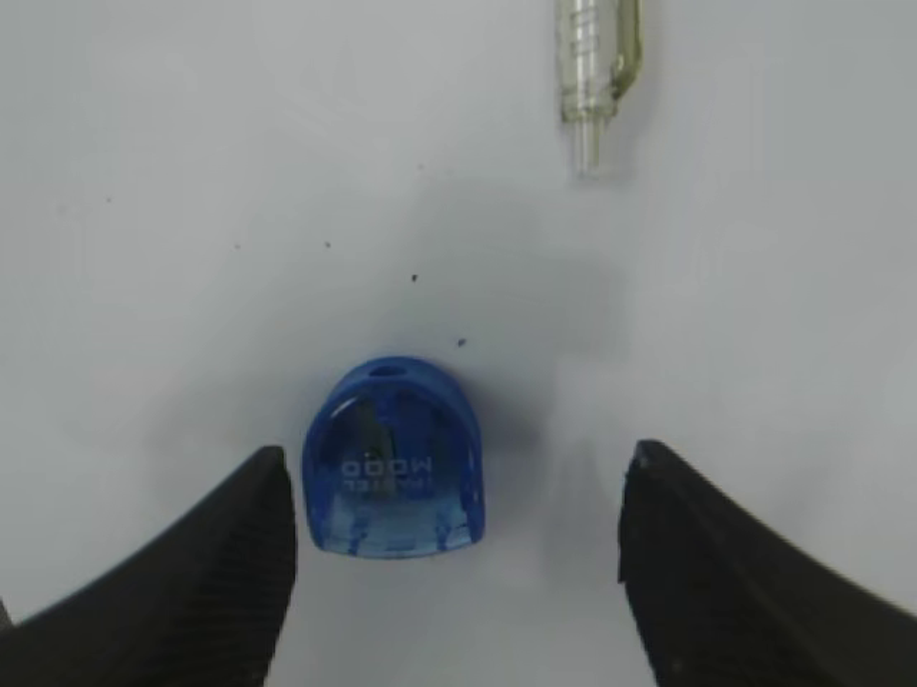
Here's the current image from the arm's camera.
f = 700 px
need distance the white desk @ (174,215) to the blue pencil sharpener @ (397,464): Around 7.0 cm
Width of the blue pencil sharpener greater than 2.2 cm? Yes
